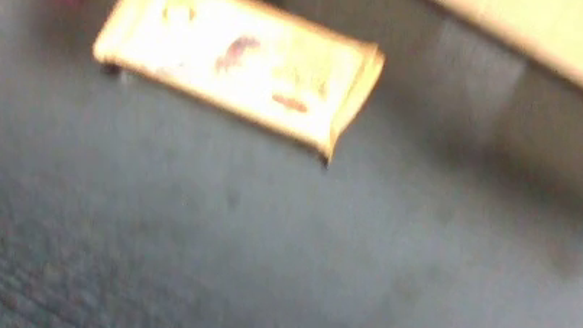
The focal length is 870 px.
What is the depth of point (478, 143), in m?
0.47
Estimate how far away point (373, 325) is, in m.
0.43
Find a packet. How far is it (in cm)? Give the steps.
Position in the image: (268, 67)
Edge pixels: (119, 2), (359, 108)
Span in pixels = √((359 - 119)² + (108 - 2)²) = 262 px
Physical span ≈ 14.0 cm
Distance from the camera = focal length · physical span / span in pixels = 870 · 14.0 / 262 = 46.5 cm
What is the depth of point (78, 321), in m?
0.42
